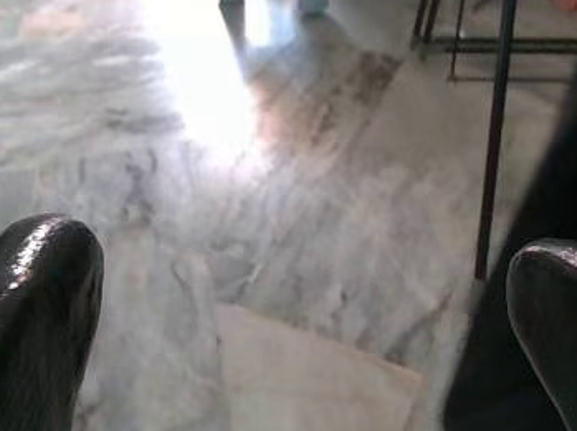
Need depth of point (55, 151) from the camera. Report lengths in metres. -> About 1.378 metres from the camera.
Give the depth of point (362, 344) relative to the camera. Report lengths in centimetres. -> It's 100.7 centimetres away.
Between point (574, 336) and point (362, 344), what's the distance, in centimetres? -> Roughly 93.9 centimetres in a straight line.
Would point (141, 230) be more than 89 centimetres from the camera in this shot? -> Yes.
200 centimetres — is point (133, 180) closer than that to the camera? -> Yes.
